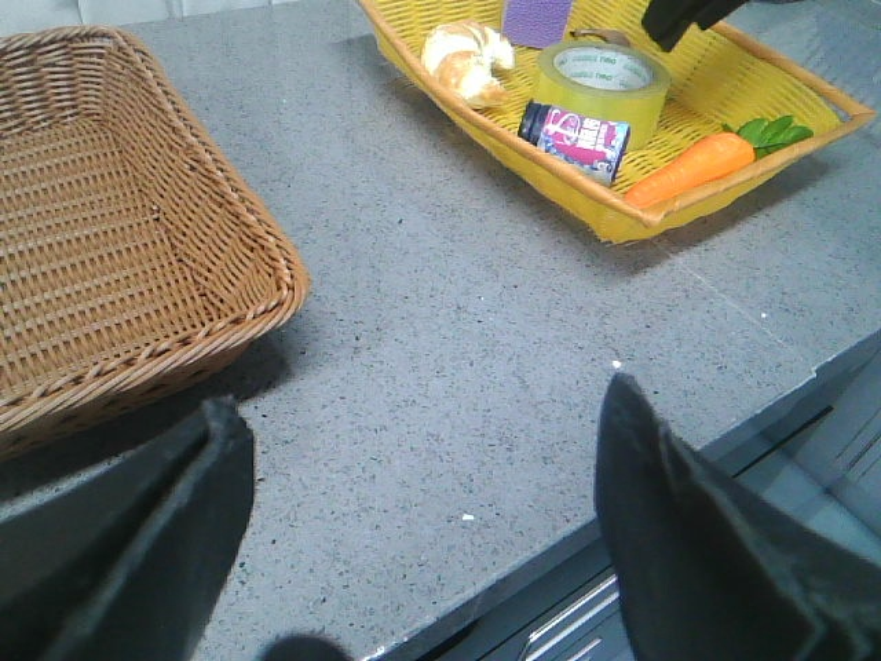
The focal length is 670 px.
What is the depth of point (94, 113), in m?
0.51
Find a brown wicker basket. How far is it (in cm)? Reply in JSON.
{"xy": [97, 236], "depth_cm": 42.4}
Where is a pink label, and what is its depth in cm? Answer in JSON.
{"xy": [574, 137], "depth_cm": 49.3}
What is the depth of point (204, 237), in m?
0.40
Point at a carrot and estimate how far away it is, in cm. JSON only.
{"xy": [695, 165], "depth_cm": 49.3}
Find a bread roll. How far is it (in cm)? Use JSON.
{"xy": [467, 64], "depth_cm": 55.7}
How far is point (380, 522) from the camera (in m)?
0.32
